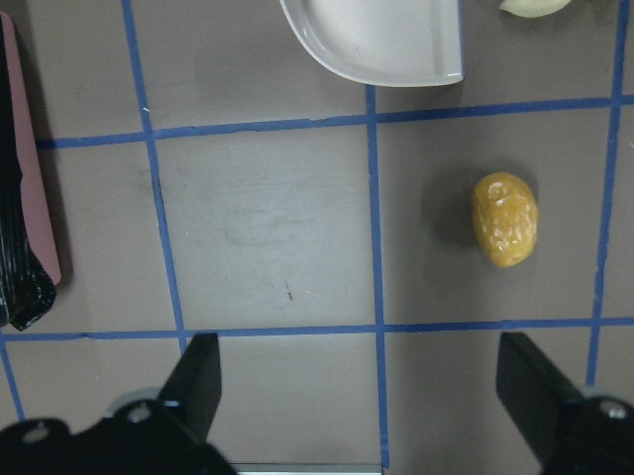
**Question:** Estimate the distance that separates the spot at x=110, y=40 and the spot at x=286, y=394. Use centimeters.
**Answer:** 44.0 centimeters

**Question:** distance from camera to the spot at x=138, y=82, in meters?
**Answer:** 0.492 meters

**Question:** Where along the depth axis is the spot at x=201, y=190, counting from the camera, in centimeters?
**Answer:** 50.6 centimeters

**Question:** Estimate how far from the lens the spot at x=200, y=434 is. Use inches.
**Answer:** 4.4 inches

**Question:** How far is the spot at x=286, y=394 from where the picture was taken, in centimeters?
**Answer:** 54.0 centimeters

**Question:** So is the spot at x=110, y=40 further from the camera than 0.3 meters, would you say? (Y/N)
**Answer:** Y

